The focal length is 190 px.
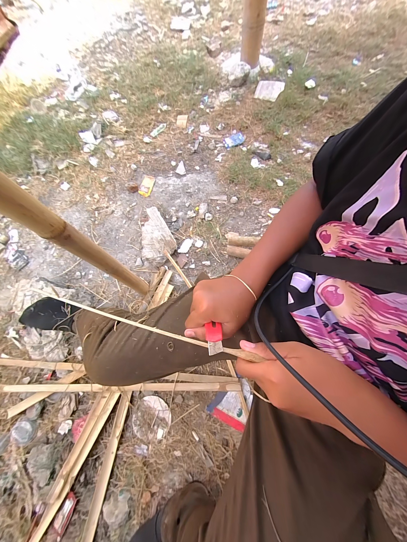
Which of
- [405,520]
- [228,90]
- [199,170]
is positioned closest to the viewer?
[405,520]

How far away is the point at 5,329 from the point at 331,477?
1.05m

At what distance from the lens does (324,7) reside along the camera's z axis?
1199 mm

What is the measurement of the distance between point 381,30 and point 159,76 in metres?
1.34

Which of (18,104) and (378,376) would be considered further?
(18,104)

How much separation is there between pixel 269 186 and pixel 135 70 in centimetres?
115.3

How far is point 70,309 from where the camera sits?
61.5 centimetres

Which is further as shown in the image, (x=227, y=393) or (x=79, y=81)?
(x=79, y=81)

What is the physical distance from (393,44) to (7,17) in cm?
235.0

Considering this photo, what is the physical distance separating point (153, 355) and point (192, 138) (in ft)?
3.63

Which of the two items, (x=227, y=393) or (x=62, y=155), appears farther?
(x=62, y=155)

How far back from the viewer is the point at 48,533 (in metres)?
0.50

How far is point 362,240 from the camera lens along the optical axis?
188 millimetres

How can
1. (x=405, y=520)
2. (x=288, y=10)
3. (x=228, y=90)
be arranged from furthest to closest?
(x=288, y=10) → (x=228, y=90) → (x=405, y=520)

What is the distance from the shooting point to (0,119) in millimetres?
997

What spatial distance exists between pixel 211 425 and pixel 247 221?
76.3 centimetres

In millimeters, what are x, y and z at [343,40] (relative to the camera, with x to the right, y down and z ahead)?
(841, -1387, 1113)

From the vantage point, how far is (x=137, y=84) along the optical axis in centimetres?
111.4

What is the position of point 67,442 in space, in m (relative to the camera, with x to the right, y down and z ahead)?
(-0.425, 0.537, 0.578)

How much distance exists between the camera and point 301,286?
10.57 inches

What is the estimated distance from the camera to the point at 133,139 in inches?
39.49

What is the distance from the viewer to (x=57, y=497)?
20.57 inches

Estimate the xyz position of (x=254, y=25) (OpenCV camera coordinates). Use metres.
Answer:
(0.242, -1.174, 0.885)
